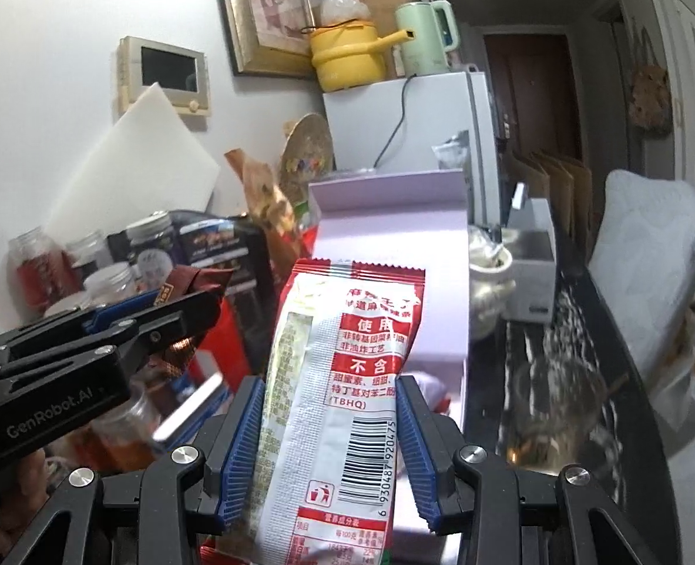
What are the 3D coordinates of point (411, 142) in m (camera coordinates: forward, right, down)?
(1.018, 0.195, -0.418)

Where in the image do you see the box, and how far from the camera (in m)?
[396, 252], 0.486 m

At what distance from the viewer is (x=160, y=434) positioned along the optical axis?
0.30 metres

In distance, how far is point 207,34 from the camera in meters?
0.66

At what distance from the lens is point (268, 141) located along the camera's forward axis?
0.92 metres

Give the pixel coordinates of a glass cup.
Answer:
(554, 411)

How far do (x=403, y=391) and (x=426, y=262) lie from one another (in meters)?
0.37

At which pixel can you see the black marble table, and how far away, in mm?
[531,352], 472 mm

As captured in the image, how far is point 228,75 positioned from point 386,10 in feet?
2.11

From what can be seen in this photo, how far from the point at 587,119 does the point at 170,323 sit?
396.8cm

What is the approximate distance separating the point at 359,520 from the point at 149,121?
66.6 cm

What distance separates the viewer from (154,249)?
382mm

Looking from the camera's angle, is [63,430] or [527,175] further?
[527,175]

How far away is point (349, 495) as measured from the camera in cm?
9.5

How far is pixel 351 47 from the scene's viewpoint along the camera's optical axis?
89.8cm

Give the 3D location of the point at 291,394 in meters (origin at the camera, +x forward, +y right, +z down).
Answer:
(0.117, -0.019, 0.038)

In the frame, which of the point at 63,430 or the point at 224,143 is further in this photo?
the point at 224,143

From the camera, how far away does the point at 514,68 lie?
295.7 cm

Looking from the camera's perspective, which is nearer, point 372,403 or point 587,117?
point 372,403

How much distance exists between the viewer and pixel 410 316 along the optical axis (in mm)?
136
